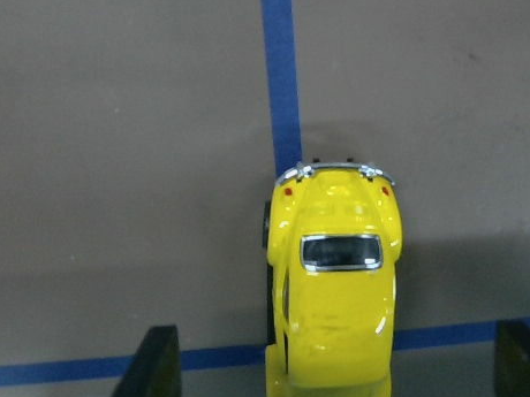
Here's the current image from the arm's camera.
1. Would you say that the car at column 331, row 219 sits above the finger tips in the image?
Yes.
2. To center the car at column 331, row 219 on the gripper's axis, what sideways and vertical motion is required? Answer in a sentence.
In the plane normal to the approach direction, the tool must move to align with the car at column 331, row 219 by 0 mm left and 34 mm up.
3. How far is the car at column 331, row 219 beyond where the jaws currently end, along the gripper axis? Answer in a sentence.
In the gripper's forward direction, the gap from the tips to the car at column 331, row 219 measures 14 mm.
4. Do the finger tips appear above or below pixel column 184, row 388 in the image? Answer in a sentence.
The finger tips appear above pixel column 184, row 388 in the image.
